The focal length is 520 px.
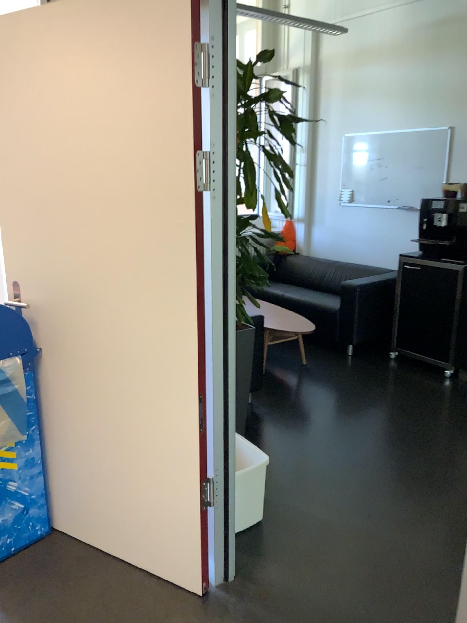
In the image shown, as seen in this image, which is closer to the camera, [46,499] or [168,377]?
[168,377]

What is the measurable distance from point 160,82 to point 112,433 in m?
1.28

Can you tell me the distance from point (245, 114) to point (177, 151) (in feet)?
3.35

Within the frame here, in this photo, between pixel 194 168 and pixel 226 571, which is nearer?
pixel 194 168

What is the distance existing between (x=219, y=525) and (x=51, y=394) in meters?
0.87

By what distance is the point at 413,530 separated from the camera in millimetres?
2312

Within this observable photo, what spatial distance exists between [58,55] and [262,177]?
1168 mm

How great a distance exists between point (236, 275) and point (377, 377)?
190 cm

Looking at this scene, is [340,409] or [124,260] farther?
[340,409]

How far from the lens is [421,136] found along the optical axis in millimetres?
4508

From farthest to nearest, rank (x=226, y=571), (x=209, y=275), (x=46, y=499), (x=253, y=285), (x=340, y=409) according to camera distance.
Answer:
(x=340, y=409), (x=253, y=285), (x=46, y=499), (x=226, y=571), (x=209, y=275)

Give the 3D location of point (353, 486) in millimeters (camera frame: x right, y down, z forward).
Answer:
(610, 924, 2643)

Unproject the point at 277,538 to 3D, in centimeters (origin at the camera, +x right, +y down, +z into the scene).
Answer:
(20, 102, 228)

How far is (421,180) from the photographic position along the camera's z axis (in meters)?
4.60

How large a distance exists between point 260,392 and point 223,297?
1.98 metres

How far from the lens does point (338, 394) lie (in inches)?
148

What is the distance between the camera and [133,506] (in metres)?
2.06

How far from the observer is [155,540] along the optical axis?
6.67 ft

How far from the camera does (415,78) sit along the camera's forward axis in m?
4.46

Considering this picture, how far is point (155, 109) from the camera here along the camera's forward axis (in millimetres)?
1607

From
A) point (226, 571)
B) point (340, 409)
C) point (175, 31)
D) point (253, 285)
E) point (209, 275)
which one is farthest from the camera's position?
point (340, 409)

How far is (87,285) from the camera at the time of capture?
1924 millimetres

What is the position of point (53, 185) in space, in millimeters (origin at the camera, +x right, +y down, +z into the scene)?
(-656, -438, 1905)
